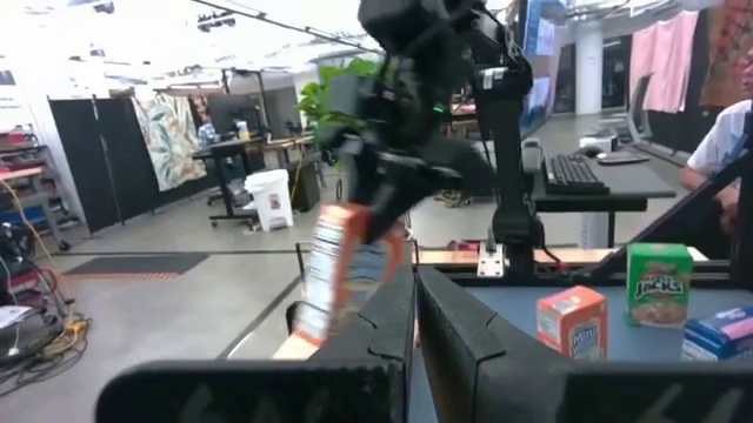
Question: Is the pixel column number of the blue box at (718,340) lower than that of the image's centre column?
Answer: No

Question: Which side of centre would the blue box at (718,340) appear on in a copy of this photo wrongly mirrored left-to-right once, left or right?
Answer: Left

